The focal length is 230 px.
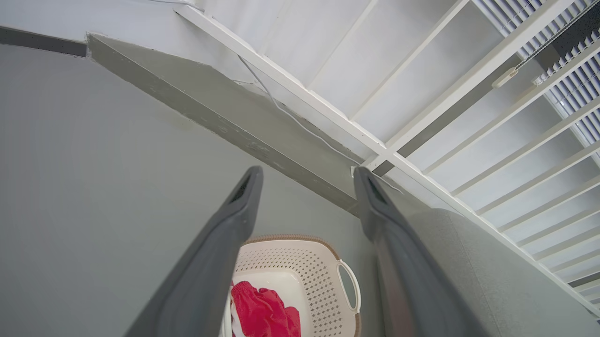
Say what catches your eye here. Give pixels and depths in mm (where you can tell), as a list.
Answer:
- laundry basket (300, 262): 577 mm
- sofa-side handle (351, 285)

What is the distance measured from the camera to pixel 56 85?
0.556 meters

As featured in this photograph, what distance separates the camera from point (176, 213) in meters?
0.537

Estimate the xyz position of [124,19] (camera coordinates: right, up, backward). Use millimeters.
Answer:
(-506, 409, -638)

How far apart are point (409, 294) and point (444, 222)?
2.312ft

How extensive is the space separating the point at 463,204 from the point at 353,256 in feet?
2.053

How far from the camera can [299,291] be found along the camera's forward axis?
0.581m

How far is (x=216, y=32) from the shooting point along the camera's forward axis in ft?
2.332

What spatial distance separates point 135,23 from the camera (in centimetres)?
66.1

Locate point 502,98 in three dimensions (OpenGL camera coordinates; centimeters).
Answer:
(82.4, 25.2, -90.8)

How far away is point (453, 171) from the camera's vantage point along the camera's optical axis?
103.3cm

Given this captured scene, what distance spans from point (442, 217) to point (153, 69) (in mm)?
964

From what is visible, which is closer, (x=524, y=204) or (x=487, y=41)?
(x=487, y=41)

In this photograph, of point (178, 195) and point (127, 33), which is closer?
point (178, 195)

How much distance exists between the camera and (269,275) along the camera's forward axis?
558 millimetres

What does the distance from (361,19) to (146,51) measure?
673 millimetres

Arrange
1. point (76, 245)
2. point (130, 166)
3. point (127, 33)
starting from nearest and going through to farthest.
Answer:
point (76, 245) < point (130, 166) < point (127, 33)

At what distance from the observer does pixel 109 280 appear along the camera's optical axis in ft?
1.285
